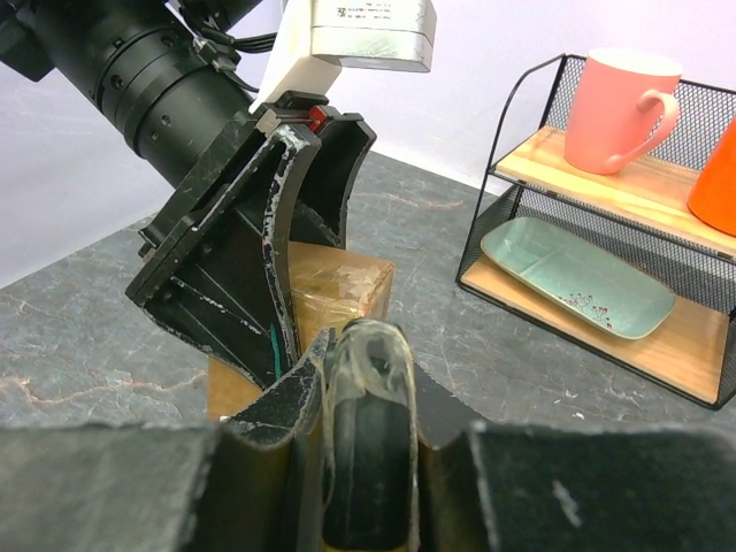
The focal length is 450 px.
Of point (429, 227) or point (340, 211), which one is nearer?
point (340, 211)

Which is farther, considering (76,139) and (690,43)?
(76,139)

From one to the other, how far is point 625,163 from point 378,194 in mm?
372

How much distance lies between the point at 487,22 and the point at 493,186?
23.7 cm

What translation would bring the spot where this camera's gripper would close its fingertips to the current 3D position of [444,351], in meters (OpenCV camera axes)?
(0.087, 0.059, 0.336)

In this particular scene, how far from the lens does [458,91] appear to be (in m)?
0.724

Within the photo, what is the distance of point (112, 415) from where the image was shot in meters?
0.403

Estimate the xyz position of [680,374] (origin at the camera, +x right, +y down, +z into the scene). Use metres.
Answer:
(0.327, 0.101, 0.463)

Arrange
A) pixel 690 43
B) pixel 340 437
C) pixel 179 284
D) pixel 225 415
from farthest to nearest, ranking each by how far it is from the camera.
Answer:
pixel 690 43 → pixel 225 415 → pixel 179 284 → pixel 340 437

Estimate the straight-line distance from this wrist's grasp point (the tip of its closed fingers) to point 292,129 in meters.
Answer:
0.074

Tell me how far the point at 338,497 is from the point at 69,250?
0.705 metres

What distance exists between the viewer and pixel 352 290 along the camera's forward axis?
202 millimetres

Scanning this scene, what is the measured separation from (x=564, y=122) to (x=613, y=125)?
0.435ft

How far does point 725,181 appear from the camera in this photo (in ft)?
1.221

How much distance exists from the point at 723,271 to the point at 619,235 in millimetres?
140

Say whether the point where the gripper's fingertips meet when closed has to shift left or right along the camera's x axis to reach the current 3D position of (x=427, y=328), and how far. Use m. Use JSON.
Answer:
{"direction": "right", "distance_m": 0.071}

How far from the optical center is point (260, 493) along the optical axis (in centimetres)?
4.6

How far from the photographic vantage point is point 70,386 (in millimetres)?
421

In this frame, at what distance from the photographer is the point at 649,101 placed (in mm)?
391

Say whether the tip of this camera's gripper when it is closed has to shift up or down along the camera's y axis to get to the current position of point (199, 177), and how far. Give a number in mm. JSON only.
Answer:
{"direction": "up", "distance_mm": 61}

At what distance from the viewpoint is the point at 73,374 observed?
1.419 feet

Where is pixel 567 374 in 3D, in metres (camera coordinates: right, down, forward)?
(0.212, 0.102, 0.471)

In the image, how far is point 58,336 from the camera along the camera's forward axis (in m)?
0.467

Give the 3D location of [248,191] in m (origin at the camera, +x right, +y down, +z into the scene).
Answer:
(-0.042, -0.031, 0.162)

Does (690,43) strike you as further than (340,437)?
Yes

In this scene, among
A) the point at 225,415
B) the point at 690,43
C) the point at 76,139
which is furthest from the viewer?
the point at 76,139

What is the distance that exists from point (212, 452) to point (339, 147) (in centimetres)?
22.1
